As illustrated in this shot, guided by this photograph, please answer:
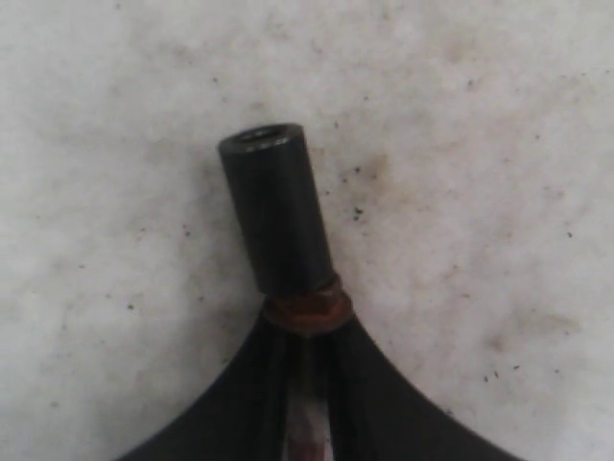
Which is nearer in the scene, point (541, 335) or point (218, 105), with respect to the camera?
point (218, 105)

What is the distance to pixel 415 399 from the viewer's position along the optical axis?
0.076m

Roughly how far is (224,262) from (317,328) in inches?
1.06

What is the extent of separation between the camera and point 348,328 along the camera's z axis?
101 mm

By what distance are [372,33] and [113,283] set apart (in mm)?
78

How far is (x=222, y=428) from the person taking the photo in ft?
0.220

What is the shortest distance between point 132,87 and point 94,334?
0.185ft

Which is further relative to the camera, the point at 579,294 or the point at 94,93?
the point at 579,294

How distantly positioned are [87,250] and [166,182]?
0.022 meters

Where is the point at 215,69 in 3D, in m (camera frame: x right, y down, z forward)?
(-0.019, -0.028, 0.094)

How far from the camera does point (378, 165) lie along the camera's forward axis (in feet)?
0.353

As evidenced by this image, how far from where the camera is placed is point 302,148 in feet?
0.289

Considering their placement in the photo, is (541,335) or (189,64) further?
(541,335)

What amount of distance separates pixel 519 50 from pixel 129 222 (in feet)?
0.305

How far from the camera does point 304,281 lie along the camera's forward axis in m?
0.094

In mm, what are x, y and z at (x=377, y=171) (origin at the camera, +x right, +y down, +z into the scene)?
(16, -8, 108)

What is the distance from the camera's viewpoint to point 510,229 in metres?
0.120

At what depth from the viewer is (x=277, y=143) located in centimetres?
8.4

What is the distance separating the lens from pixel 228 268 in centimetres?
10.9

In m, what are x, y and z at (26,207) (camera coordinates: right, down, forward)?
(-0.057, 0.000, 0.096)

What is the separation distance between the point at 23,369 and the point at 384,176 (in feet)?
0.306
